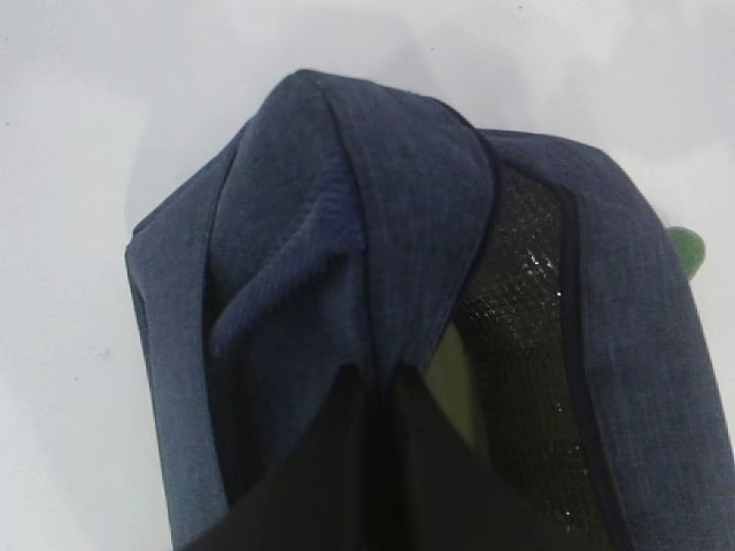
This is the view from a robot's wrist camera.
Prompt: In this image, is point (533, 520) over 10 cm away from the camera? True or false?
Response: false

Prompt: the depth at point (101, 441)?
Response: ~27.4 cm

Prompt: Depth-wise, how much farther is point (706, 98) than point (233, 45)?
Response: ~9.9 cm

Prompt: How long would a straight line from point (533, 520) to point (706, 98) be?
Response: ~45.6 cm

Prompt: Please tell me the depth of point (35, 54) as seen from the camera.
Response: ~29.7 cm

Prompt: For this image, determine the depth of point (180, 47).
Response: ~32.0 cm

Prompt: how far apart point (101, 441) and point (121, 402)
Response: ~1.9 cm

